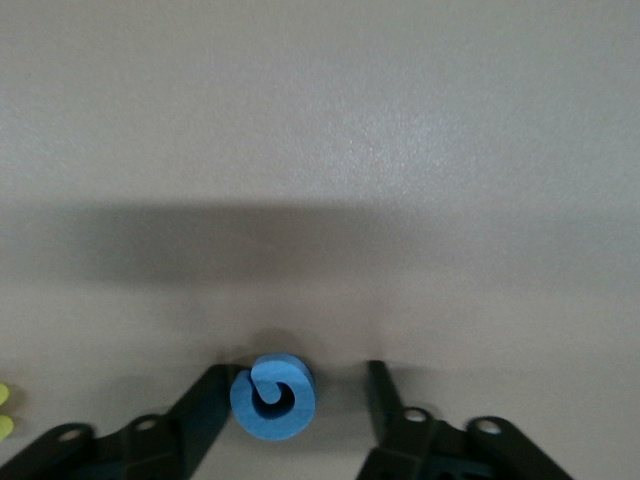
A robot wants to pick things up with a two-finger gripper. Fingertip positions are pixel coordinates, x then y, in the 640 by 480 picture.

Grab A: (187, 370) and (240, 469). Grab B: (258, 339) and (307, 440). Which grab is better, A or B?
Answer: B

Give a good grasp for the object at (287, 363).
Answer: [[201, 382], [344, 406]]

